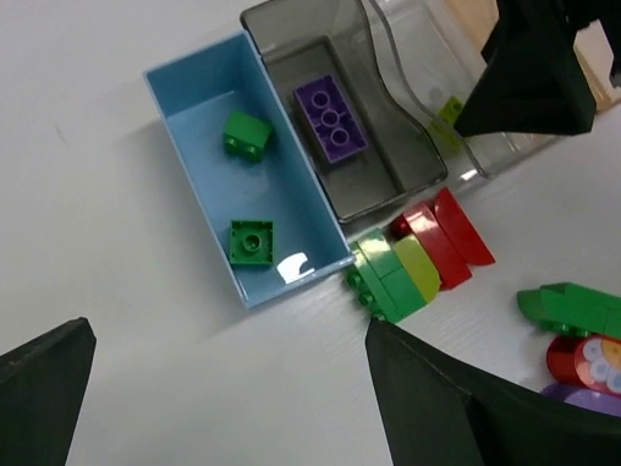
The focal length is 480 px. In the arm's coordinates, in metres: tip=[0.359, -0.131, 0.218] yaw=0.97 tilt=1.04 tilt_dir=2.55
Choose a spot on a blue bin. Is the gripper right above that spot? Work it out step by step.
Blue bin: pixel (208, 185)
Going straight down, the gripper lands at: (247, 343)
Gap right in the picture ≈ -0.028 m
Gap up in the picture ≈ 0.120 m
Picture right, in the arm's axes = (cos(yaw), sin(yaw)) = (cos(0.97), sin(0.97)) = (0.565, 0.825)
Picture up, in the arm's axes = (-sin(yaw), cos(yaw)) = (-0.825, 0.565)
Move = gap right · picture right + gap up · picture up = -0.028 · (0.565, 0.825) + 0.120 · (-0.825, 0.565) = (-0.115, 0.045) m
Goal = tip + move = (0.359, -0.131) + (-0.115, 0.045) = (0.244, -0.086) m
Distance to move = √((-0.115)² + 0.045²) = 0.123 m
Lined up (within 0.02 m)? 0.123 ≥ 0.02, so no
